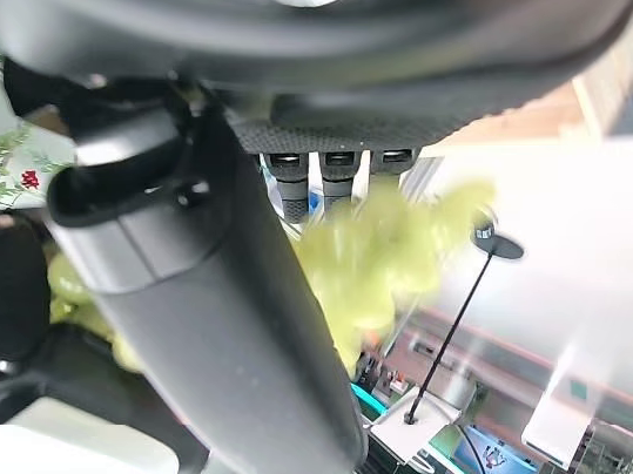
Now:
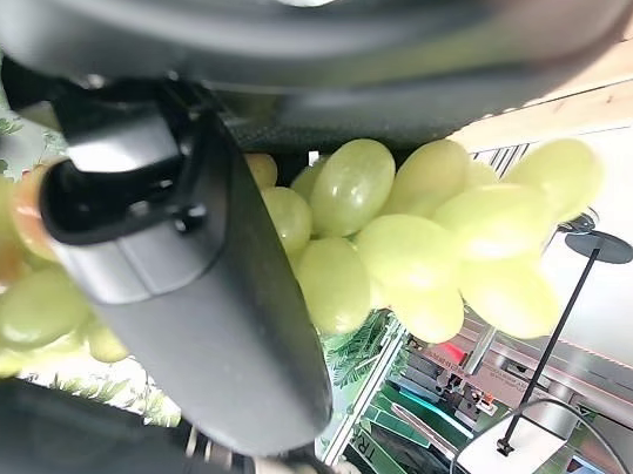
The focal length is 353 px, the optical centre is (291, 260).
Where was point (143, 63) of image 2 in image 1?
on the gripper
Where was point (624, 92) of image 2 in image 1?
[512, 119]
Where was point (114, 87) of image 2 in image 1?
on the gripper
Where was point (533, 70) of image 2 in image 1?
on the gripper
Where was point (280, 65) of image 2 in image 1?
on the gripper
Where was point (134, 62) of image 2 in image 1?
on the gripper
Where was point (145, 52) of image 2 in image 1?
on the gripper
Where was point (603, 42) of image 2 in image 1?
on the gripper
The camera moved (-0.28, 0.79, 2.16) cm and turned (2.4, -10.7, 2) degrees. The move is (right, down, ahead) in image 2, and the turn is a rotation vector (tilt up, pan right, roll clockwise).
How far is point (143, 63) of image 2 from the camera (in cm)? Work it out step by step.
Match in image 1: it moves with the camera, so can't triangulate
Depth by eye ≈ 5.1 cm
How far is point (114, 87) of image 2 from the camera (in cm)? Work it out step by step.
Match in image 1: it moves with the camera, so can't triangulate
Depth by eye ≈ 5.3 cm
